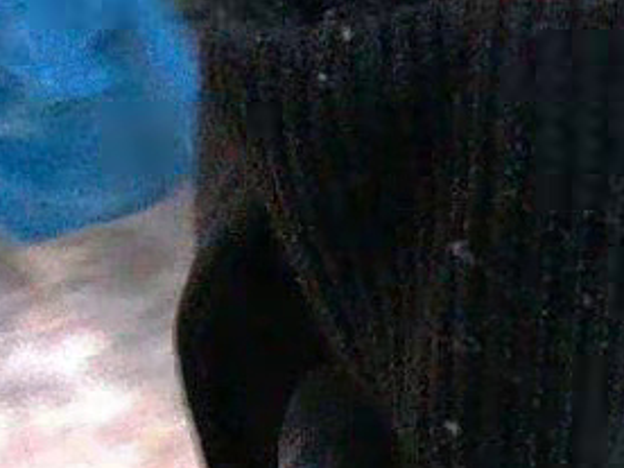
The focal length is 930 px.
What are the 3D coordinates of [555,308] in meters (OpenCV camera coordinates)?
(0.015, 0.004, 0.054)

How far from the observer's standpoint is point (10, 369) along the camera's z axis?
109.3cm

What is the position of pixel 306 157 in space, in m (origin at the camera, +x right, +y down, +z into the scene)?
(0.000, -0.005, 0.060)

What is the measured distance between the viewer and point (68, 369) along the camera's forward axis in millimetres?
1063

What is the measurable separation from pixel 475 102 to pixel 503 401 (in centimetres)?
1.8

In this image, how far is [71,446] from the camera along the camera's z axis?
3.275 feet

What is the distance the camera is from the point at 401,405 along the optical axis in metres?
0.060

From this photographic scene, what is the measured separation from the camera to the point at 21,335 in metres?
1.118

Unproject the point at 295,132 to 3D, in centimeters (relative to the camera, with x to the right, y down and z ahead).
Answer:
(-0.1, -0.6, 6.0)

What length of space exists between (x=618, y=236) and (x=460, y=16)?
0.053ft

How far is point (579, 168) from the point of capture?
0.054 m

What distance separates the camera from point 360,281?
0.061 m

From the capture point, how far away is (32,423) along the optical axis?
1034mm

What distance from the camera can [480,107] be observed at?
5.5 centimetres
